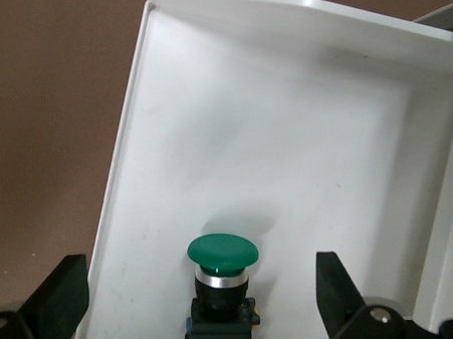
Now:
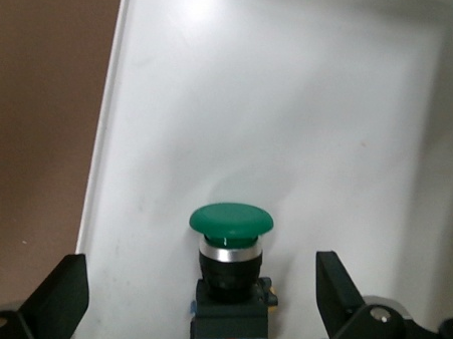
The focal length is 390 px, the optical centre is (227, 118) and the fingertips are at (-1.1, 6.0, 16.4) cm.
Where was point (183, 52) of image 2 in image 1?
[186, 102]
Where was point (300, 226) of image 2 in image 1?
[281, 255]
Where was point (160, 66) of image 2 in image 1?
[165, 114]
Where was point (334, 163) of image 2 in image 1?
[313, 202]
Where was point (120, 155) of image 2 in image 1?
[128, 191]
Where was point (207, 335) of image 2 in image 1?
out of view
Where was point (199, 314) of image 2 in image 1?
[193, 330]
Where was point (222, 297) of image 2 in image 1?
[213, 316]
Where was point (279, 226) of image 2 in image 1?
[263, 255]
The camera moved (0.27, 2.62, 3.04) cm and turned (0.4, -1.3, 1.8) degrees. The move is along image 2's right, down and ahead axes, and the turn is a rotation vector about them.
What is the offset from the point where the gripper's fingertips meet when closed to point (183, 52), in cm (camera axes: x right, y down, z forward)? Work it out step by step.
Match in image 1: (186, 102)
Lens distortion: small
Corrected for the turn = (186, 102) rotated by (-0.4, 1.3, -1.8) degrees = (194, 106)
Shift in y = 106 - 52 = 54 px
Pixels from centre = 106 - 118 = -12 px
Depth = (focal length × move down - pixels from centre × move ahead) / shift = (390 × 2.62 - (-12) × 3.04) / 54 = (1021.8 - (-36.48)) / 54 = 1058.28 / 54 = 19.6 cm
Right of the camera = (x - centre x) × depth / focal length = (183 - 227) × 19.6 / 390 = -2.2 cm
Down from the camera = (y - centre y) × depth / focal length = (52 - 118) × 19.6 / 390 = -3.3 cm
Offset = (right, down, depth) - fingertips = (-2.2, -3.3, 19.6) - (-1.1, 6.0, 16.4) = (-1.1, -9.3, 3.2) cm
Between the fingers? no
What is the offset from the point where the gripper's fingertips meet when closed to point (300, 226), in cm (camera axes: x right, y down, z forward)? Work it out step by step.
Match in image 1: (281, 255)
Lens distortion: small
Corrected for the turn = (281, 255) rotated by (-0.4, 1.3, -1.8) degrees = (295, 257)
Shift in y = 257 - 226 = 31 px
Pixels from centre = 257 - 118 = 139 px
Depth = (focal length × move down - pixels from centre × move ahead) / shift = (390 × 2.62 - 139 × 3.04) / 31 = (1021.8 - 422.56) / 31 = 599.24 / 31 = 19.3 cm
Right of the camera = (x - centre x) × depth / focal length = (300 - 227) × 19.3 / 390 = 3.6 cm
Down from the camera = (y - centre y) × depth / focal length = (226 - 118) × 19.3 / 390 = 5.3 cm
Offset = (right, down, depth) - fingertips = (3.6, 5.3, 19.3) - (-1.1, 6.0, 16.4) = (4.7, -0.7, 2.9) cm
Between the fingers? no
